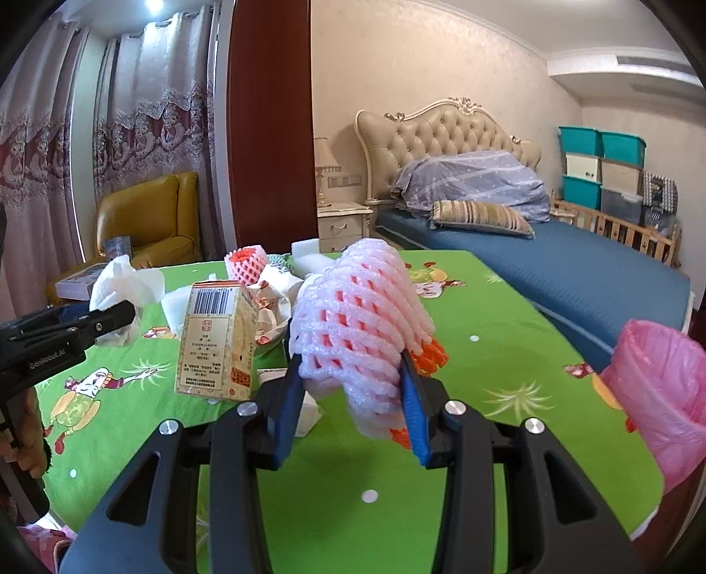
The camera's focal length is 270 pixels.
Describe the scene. A black gripper holds a foam net sleeve above a table with a green patterned cloth, where a printed box and crumpled white items also lie. Another gripper reaches in from the left holding something white. Behind the table are a bed, an armchair, curtains and stacked storage boxes.
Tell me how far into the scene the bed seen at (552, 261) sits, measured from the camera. 87.8 cm.
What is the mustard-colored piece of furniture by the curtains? An armchair
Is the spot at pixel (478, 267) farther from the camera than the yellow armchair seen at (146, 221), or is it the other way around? The yellow armchair seen at (146, 221).
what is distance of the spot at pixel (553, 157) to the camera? 231.8 cm.
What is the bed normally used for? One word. Sleeping
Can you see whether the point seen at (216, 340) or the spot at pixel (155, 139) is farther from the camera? The spot at pixel (155, 139).
